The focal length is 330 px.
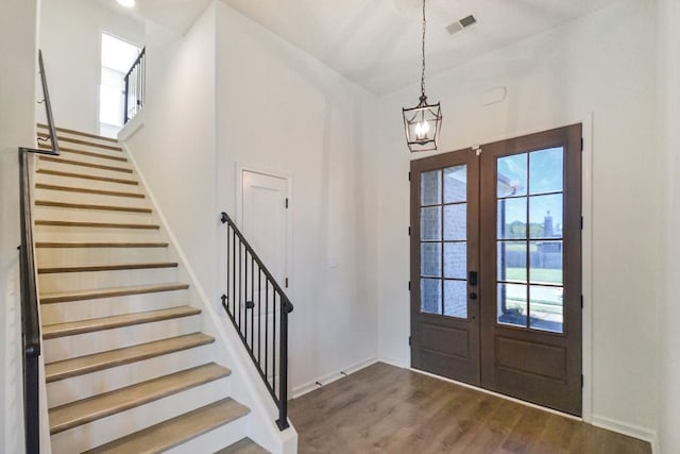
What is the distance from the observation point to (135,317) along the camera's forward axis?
256cm

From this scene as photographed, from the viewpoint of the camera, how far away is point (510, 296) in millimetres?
3244

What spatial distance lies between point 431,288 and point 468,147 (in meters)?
1.63

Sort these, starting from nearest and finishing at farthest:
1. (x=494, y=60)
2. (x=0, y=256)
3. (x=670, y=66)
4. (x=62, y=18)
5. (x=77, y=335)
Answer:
(x=0, y=256) → (x=670, y=66) → (x=77, y=335) → (x=494, y=60) → (x=62, y=18)

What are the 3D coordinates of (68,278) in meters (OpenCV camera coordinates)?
(-2.14, 0.40, 2.61)

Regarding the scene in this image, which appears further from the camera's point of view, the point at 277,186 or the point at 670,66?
the point at 277,186

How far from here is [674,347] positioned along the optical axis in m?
1.64

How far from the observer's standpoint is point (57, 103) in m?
5.22

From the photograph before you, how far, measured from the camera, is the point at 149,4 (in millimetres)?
2896

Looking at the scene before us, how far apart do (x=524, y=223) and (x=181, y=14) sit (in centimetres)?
375

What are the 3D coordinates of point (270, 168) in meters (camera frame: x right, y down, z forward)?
(-0.67, -0.56, 3.19)

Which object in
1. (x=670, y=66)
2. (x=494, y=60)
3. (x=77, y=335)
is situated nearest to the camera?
(x=670, y=66)

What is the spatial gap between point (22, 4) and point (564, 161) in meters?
3.89

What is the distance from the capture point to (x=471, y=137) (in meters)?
3.56

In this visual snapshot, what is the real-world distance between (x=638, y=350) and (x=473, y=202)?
178 cm

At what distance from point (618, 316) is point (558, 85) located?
2066 mm

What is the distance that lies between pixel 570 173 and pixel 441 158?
4.13ft

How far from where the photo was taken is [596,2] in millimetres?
2738

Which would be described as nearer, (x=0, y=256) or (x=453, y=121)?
(x=0, y=256)

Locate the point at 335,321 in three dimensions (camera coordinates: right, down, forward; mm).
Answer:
(-55, 1080, 3777)

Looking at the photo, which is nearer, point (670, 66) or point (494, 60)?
point (670, 66)

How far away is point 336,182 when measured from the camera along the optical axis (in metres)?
3.87

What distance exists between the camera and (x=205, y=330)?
9.12 ft
